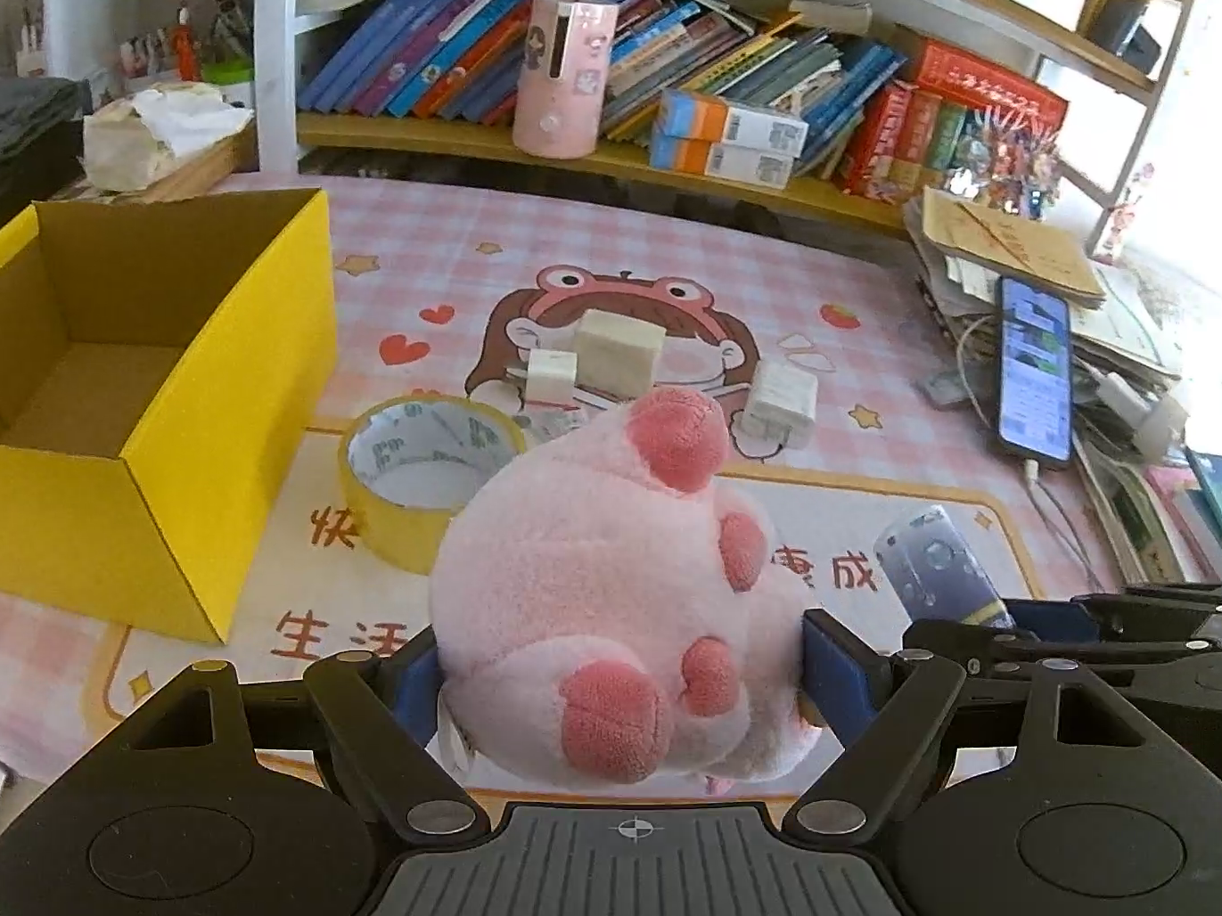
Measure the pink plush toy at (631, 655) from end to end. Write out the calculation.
Real size ≈ 7.0 cm
Endpoints: (533, 450), (688, 772)
Apparent size = √((688 - 533)² + (772 - 450)²) = 357 px
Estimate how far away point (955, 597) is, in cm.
21.2
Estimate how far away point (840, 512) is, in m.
0.38
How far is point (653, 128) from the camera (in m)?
0.62
